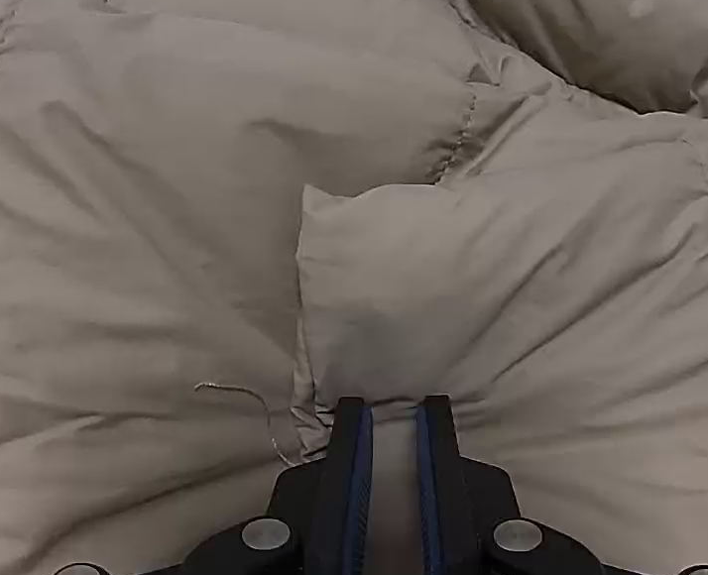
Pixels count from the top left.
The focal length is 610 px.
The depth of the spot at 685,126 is 12.8 centimetres.
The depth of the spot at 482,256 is 10.5 centimetres.
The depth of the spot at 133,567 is 9.0 centimetres.
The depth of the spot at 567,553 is 7.0 centimetres.
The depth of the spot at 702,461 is 10.1 centimetres.
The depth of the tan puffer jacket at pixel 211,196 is 10.3 centimetres.
